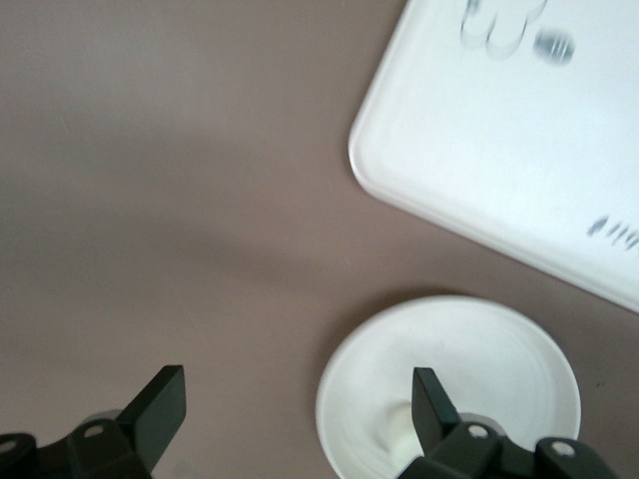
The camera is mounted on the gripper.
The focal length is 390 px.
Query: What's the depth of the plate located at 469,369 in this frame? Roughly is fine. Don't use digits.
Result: Twelve inches
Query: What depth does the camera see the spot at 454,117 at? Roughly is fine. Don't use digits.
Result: Eleven inches
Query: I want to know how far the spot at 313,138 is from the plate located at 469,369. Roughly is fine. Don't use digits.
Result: Nine inches
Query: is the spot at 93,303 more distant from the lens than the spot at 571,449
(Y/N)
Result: Y
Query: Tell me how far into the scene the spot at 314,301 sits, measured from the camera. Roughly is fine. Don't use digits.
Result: Twelve inches
